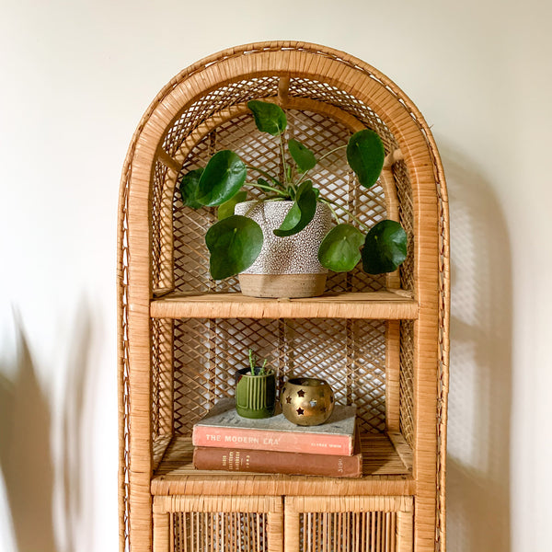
| Euclidean distance the point at (221, 427) to the brass star candle holder located at (306, 400) (centimeters) | 13 |
| Euclidean distance the white pot with black dots located at (285, 253) to the small green ribbed planter located at (255, 394) (centimeters) | 22 |
| Euclidean distance the orange book located at (280, 461) to the pink book located at (276, 432) (centimeters) | 4 |
| Euclidean distance the point at (7, 117) to the point at (318, 68) (centimeters) | 56 |
| lens-to-orange book located at (280, 461) distance (centimeters) | 104 |
| the pink book located at (276, 432) distance to camera (centimeters) | 105 |
| camera-to-brass star candle holder located at (306, 400) distance (centimeters) | 106 |
| depth reading for the point at (361, 155) (centimeters) | 99 |
